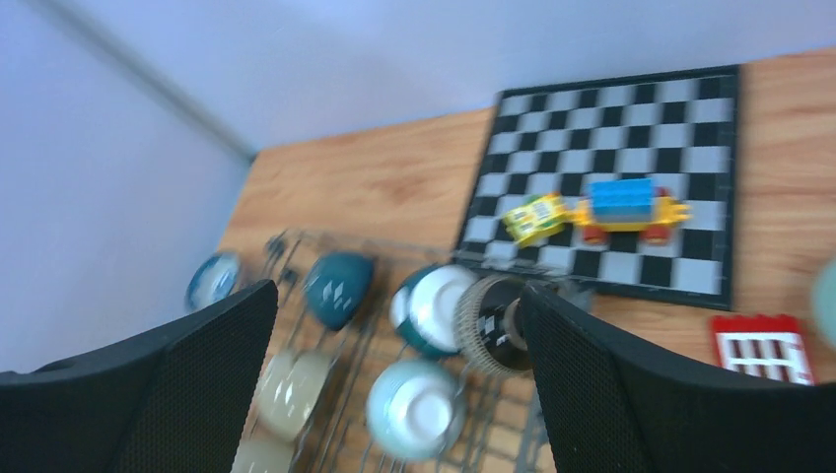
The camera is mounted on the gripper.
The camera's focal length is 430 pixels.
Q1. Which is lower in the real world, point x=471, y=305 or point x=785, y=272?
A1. point x=785, y=272

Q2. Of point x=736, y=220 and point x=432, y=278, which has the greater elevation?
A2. point x=432, y=278

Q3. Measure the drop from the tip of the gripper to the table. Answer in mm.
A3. 382 millimeters

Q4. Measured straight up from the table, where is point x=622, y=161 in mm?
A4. 20 millimeters

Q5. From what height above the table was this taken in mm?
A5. 502 millimeters

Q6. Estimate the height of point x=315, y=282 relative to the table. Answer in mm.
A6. 102 millimeters

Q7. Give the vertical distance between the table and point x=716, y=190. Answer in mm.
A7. 21 millimeters

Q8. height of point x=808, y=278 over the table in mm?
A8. 0 millimeters

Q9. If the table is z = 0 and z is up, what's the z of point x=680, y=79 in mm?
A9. 19 millimeters

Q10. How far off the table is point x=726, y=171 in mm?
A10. 20 millimeters

